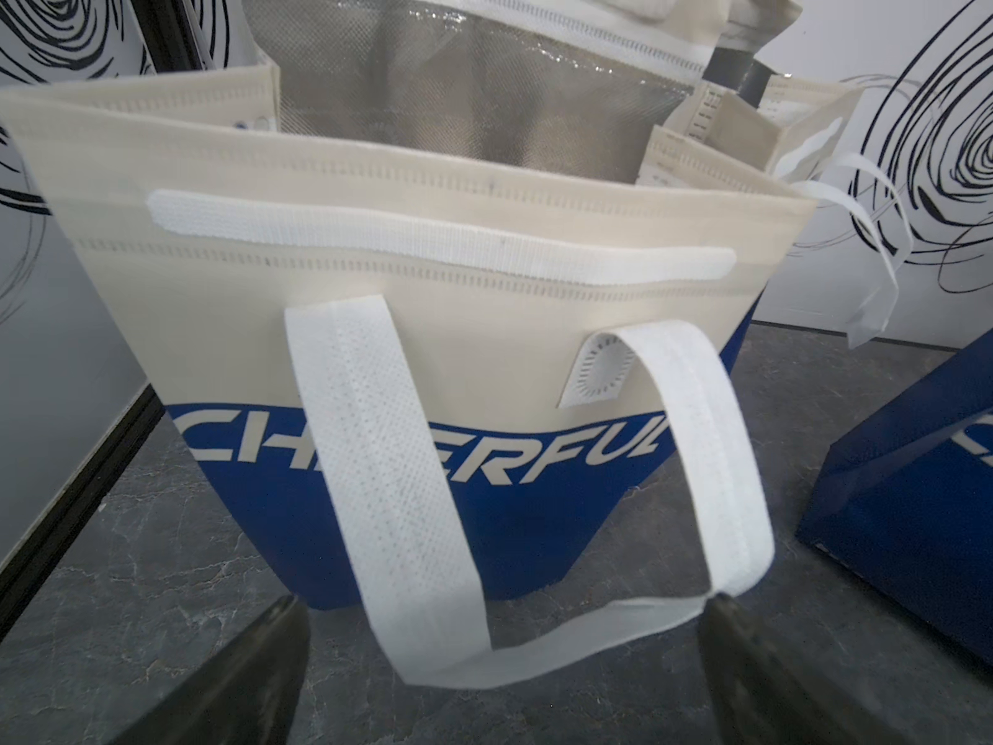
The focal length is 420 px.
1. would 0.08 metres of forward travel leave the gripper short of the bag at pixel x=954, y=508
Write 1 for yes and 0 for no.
1
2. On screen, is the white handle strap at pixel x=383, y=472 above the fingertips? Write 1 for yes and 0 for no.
1.
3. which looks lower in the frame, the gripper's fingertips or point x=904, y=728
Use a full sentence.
In the frame, point x=904, y=728 appears lower than the gripper's fingertips.
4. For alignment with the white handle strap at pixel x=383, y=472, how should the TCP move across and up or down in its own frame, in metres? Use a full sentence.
The alignment correction needed for the white handle strap at pixel x=383, y=472 in the gripper's own frame is 0.027 metres left and 0.027 metres up.
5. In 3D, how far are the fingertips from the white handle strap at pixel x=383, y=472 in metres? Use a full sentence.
The gap from the gripper tips to the white handle strap at pixel x=383, y=472 is around 0.040 metres.
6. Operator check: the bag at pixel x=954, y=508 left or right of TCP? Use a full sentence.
The lateral correction needed for the bag at pixel x=954, y=508 is to the right.
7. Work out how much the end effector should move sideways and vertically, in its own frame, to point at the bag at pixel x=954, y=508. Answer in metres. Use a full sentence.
The alignment correction needed for the bag at pixel x=954, y=508 in the gripper's frame is 0.285 metres right and 0.098 metres down.
